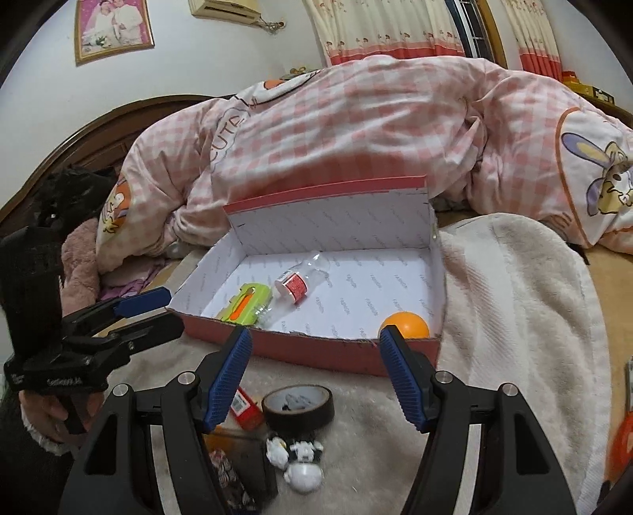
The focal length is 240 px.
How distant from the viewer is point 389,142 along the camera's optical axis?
244 millimetres

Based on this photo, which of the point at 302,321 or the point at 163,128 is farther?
the point at 163,128

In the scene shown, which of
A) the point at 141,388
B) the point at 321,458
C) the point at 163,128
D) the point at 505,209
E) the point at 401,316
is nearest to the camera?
the point at 321,458

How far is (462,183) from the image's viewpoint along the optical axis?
0.31 meters

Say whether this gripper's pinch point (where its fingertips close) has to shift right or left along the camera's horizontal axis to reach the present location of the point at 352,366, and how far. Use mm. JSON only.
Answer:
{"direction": "right", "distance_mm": 25}

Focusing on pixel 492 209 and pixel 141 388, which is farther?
pixel 492 209

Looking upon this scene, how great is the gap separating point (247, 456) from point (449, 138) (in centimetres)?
38.3

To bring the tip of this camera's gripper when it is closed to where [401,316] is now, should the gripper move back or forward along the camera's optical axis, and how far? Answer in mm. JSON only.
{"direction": "forward", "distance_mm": 39}

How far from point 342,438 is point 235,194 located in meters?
0.33

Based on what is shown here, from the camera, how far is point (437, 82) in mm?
217

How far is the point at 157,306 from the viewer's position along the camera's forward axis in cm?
19.5

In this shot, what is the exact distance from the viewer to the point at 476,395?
0.06m

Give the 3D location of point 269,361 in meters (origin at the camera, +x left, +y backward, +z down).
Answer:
(0.044, -0.207, 0.088)

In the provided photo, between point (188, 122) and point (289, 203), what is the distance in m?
0.37

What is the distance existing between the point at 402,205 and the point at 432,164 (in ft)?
0.23

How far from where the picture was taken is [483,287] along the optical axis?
18.9cm

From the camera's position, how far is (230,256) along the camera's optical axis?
346 millimetres

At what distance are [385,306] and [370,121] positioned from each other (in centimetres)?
21.3

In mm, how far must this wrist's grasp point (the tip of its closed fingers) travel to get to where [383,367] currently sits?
67

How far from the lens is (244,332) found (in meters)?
0.11

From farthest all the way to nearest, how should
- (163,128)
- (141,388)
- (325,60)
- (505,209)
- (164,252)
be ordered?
1. (325,60)
2. (164,252)
3. (163,128)
4. (505,209)
5. (141,388)

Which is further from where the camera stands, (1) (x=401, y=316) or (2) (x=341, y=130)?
(2) (x=341, y=130)

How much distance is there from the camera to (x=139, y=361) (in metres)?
0.24

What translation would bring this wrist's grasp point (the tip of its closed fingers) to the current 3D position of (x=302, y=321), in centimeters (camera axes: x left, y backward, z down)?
(1.5, -10.8, 1.9)

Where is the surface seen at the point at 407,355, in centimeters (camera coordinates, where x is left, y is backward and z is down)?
(-3.7, -9.0, 3.6)

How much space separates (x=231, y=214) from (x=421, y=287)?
0.27 meters

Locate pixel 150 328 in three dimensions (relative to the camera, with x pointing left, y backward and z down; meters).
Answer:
(0.103, -0.122, 0.039)
